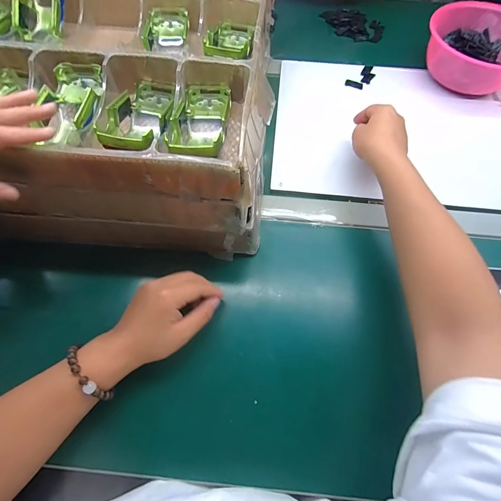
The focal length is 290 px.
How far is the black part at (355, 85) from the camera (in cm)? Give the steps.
Opposite edges: (344, 82), (363, 86)
Physical size ≈ 3.5 cm
Apparent size = √((363 − 344)² + (86 − 82)²) = 19 px
Distance = focal length × physical size / apparent size = 290 × 3.5 / 19 = 53.4 cm
